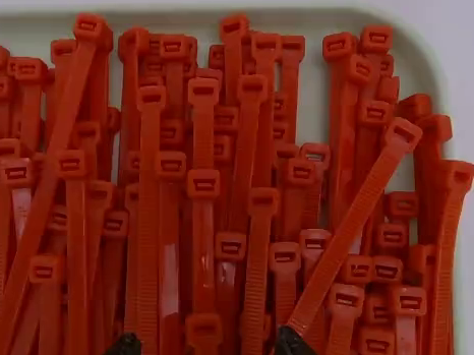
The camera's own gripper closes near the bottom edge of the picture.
the tray at (360, 20) L/R of the fingertips	Right.
the tray at (360, 20) camera distance	0.132 m.
